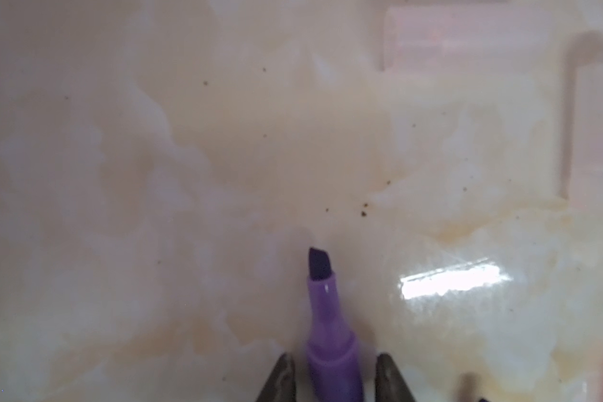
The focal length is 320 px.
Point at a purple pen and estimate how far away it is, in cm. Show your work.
Location: (337, 384)
Edge pixels: (308, 366), (358, 360)
Span in pixels = √((358 - 308)² + (366 - 360)²) = 50 px
Real span ≈ 1.4 cm
Depth = focal length · real span / span in pixels = 320 · 1.4 / 50 = 9.0 cm
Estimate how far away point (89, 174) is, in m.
0.086
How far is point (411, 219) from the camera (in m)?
0.093
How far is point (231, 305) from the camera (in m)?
0.094
